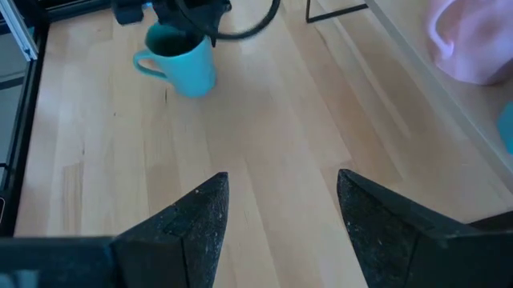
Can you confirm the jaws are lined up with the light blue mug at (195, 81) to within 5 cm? No.
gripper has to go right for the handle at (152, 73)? No.
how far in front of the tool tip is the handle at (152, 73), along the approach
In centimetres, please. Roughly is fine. Roughly 35 cm.
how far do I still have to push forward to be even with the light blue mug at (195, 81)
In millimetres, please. Roughly 308 mm.
